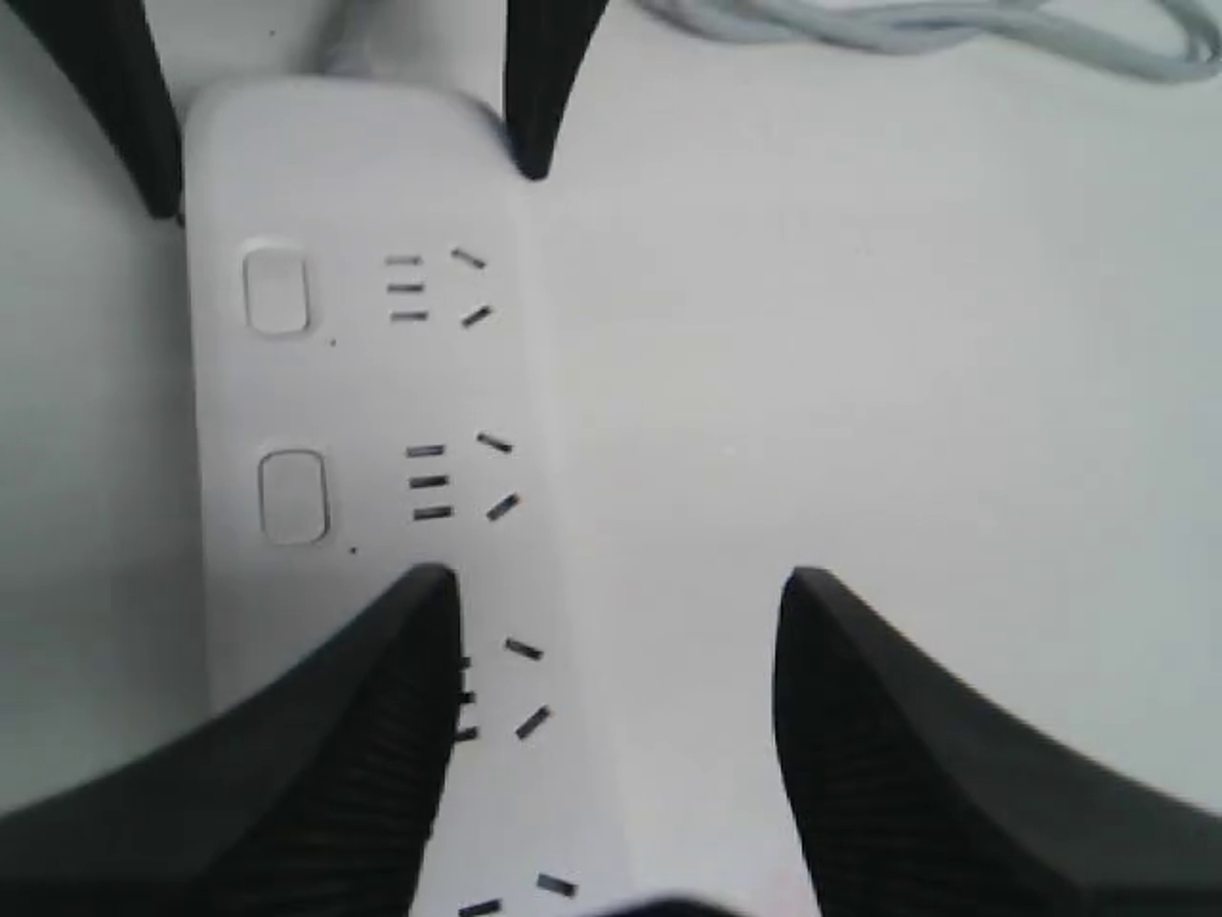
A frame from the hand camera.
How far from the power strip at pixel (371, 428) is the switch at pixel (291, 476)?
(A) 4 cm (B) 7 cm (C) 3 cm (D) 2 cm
D
